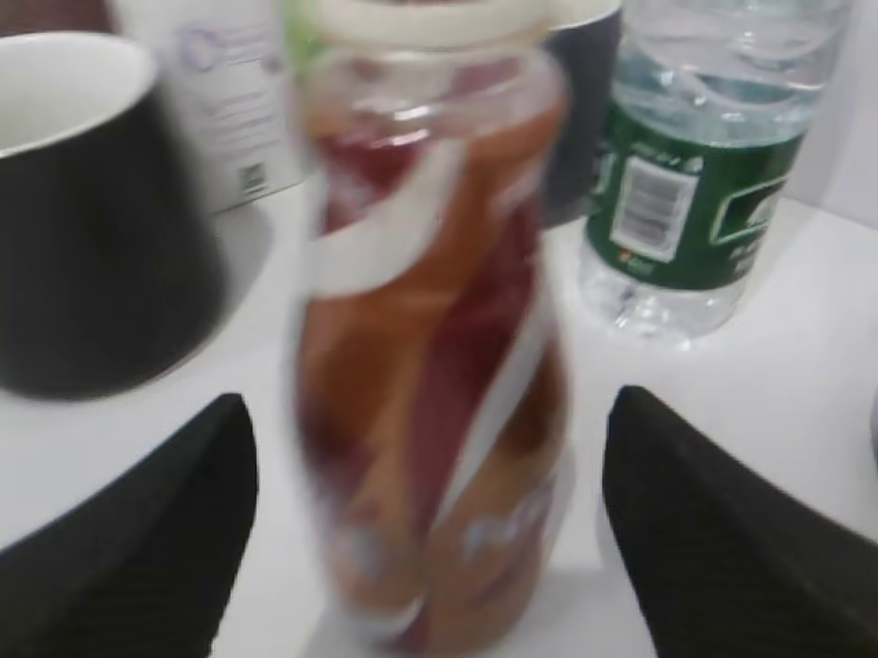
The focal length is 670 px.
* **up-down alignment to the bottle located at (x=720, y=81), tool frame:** up by 5.3 cm
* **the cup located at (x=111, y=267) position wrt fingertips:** left by 9.1 cm, up by 0.2 cm, forward by 8.4 cm
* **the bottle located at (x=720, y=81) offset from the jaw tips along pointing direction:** 8.3 cm
